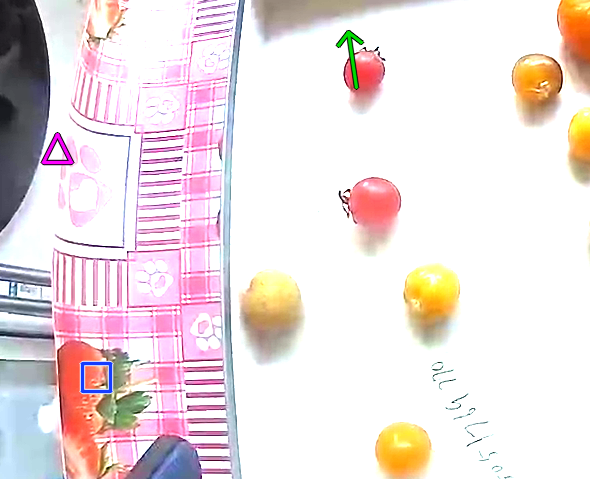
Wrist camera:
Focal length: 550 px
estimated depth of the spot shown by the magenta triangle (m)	0.852
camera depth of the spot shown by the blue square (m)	0.261
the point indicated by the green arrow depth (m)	0.272
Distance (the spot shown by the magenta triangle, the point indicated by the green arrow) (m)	0.719
